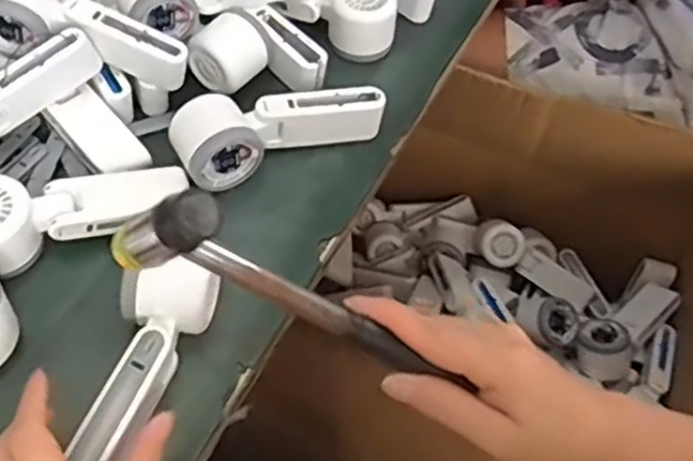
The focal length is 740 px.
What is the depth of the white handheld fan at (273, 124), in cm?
57.9
